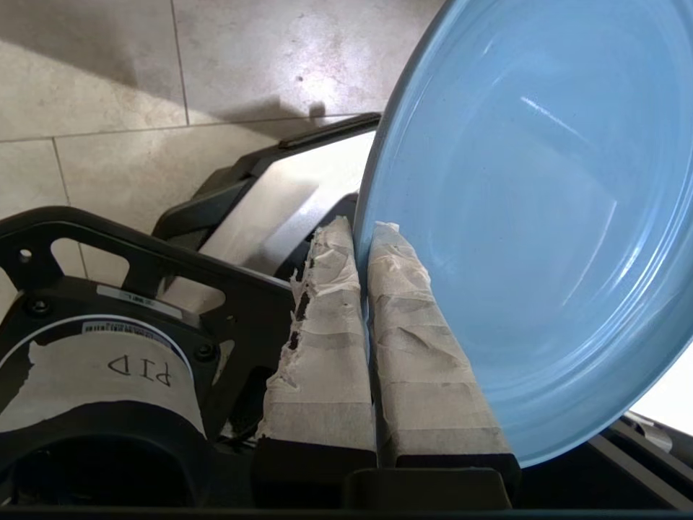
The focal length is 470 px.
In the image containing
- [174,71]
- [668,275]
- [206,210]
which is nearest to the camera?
[668,275]

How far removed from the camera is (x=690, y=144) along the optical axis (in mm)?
201

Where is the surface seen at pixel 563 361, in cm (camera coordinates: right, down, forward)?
(9.8, 4.6, 21.6)

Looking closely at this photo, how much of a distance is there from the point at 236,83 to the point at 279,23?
10.4 cm

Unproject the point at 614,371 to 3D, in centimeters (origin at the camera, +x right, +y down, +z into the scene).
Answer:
(12.2, 5.1, 21.8)

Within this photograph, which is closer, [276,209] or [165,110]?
[276,209]

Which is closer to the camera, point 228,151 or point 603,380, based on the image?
point 603,380

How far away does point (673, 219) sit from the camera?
211 millimetres

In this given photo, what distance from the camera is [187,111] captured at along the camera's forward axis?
25.93 inches

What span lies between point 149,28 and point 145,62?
0.043 meters

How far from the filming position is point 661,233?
21.3 cm

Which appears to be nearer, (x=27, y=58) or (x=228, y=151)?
(x=27, y=58)

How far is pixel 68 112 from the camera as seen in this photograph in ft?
1.975

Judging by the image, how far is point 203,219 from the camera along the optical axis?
0.505 meters

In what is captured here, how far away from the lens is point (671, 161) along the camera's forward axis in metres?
0.204

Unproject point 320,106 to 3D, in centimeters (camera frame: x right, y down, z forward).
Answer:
(-4.2, -23.9, 73.0)

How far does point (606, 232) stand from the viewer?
0.210m

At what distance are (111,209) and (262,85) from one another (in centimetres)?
28.7

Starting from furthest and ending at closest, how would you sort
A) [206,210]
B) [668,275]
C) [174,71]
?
[174,71]
[206,210]
[668,275]

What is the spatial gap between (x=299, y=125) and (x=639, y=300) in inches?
23.57

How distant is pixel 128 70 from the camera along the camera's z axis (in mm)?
612

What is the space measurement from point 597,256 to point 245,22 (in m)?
0.601
